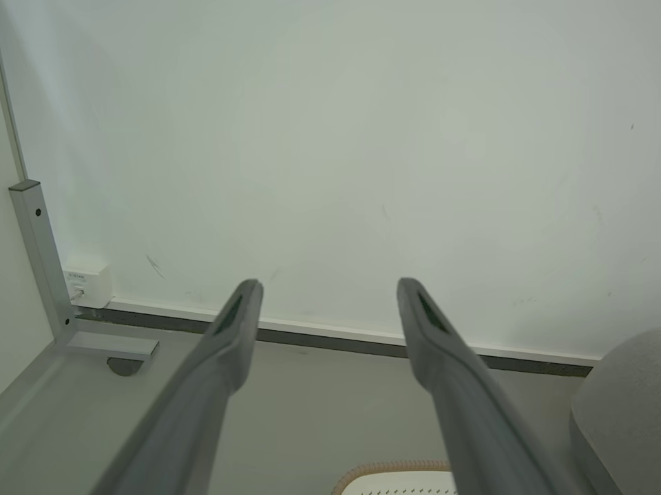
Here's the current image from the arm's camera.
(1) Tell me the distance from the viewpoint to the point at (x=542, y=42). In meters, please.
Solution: 0.540 m
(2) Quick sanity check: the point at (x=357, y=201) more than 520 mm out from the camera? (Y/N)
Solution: Y
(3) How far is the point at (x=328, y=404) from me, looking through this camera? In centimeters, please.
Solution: 68.0 cm
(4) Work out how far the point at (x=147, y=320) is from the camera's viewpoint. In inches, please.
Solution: 29.8 in
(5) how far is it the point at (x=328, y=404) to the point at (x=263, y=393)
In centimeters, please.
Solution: 13.8 cm
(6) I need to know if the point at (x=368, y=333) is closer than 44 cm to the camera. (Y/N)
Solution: N
